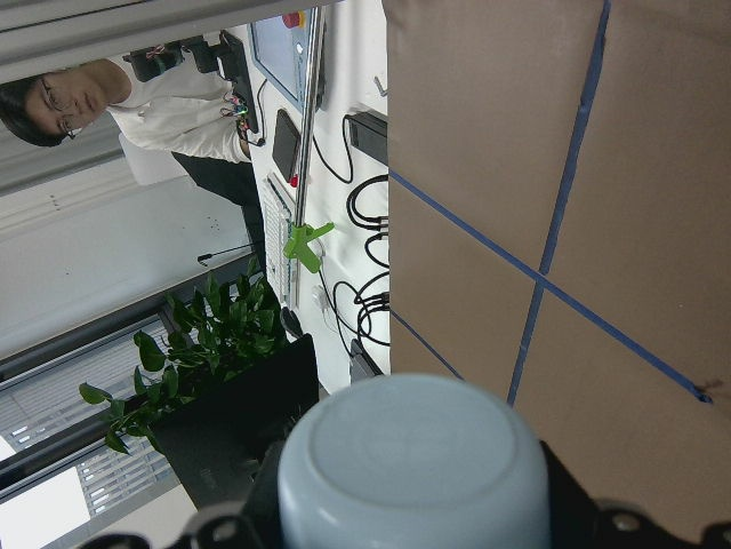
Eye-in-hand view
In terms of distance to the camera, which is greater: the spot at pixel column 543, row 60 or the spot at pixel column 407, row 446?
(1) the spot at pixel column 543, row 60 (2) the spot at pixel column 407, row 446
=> 1
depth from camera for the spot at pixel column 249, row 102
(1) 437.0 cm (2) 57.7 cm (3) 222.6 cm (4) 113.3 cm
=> 4
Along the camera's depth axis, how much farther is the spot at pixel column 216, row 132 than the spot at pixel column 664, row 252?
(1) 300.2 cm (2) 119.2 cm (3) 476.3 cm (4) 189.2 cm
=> 2
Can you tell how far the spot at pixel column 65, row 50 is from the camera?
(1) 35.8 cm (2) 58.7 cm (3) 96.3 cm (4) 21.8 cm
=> 1
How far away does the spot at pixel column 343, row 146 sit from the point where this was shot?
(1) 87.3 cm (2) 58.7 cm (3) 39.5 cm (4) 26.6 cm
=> 1
